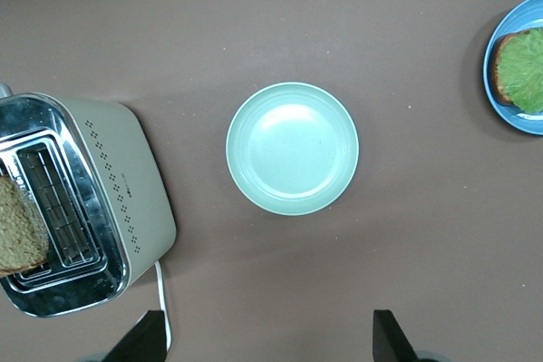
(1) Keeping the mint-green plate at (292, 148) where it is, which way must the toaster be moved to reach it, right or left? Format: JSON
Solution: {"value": "right"}
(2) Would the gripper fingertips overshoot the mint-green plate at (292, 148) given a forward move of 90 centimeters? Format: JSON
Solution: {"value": true}
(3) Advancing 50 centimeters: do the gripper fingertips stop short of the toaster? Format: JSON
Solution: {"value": false}
